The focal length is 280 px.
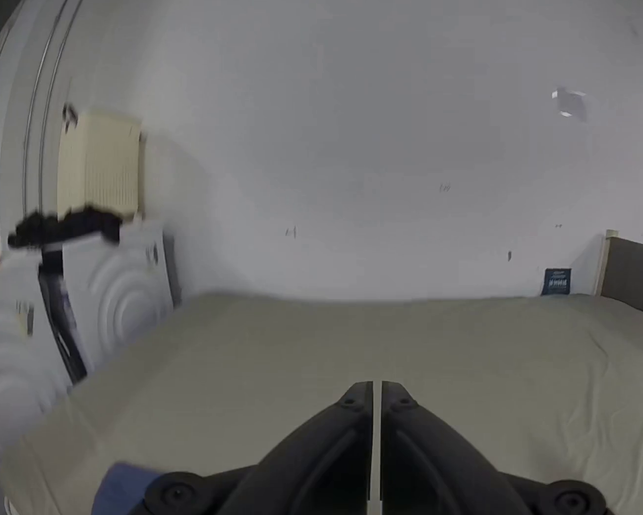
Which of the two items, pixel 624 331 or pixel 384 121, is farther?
pixel 384 121

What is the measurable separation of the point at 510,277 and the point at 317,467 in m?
1.315

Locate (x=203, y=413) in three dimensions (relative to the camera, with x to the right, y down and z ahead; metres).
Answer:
(-0.259, 0.313, 0.494)

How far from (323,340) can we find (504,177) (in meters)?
0.994

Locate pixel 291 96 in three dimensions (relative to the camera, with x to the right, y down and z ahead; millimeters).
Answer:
(-158, -690, 1086)

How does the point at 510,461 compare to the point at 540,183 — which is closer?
the point at 510,461

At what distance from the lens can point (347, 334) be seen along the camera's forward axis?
2.694 ft

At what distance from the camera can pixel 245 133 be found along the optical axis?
1.154 metres

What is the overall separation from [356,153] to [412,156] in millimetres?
230

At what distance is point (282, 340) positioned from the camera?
79.8 centimetres

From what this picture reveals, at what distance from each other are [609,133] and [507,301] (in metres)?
1.114

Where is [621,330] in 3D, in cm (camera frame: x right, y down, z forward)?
(102.1, 25.4, 54.6)

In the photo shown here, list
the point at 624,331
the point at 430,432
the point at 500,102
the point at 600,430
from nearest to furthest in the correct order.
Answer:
the point at 430,432
the point at 600,430
the point at 624,331
the point at 500,102

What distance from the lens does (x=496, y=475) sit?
43 mm

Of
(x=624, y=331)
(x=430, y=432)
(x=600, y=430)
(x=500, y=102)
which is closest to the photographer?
(x=430, y=432)

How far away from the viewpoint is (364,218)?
1.134 m

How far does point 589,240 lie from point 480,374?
109.7 cm

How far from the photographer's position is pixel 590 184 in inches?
34.84

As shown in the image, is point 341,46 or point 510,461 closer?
point 510,461

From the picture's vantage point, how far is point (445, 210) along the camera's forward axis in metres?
1.066

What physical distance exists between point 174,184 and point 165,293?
52.2 centimetres

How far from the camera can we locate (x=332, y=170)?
1121 mm

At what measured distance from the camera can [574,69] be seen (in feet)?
2.523
